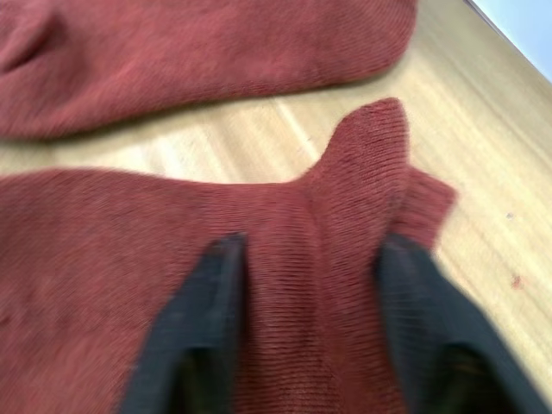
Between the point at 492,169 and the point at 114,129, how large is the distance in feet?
0.47

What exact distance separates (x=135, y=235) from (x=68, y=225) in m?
0.02

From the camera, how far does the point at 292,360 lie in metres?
0.09

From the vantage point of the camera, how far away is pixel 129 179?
0.10 metres

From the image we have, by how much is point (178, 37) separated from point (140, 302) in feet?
0.33

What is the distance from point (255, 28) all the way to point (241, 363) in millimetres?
121

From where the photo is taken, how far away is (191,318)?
67 millimetres

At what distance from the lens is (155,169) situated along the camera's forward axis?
0.12 meters

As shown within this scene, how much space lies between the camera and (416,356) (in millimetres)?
68

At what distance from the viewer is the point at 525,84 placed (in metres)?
0.14

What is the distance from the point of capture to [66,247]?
91 mm

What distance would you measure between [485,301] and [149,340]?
10.3cm

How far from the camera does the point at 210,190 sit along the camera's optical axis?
105 millimetres

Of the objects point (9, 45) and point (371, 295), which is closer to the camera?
point (371, 295)

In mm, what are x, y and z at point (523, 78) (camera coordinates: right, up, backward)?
(103, 52, -139)

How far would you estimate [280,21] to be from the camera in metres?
0.14

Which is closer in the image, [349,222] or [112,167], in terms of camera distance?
[349,222]

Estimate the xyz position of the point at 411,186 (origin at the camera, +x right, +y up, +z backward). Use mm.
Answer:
(41, 5, -102)

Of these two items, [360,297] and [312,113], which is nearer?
[360,297]

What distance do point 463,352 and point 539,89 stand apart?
131mm

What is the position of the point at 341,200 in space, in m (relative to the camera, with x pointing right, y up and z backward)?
(0.018, 0.001, -0.092)
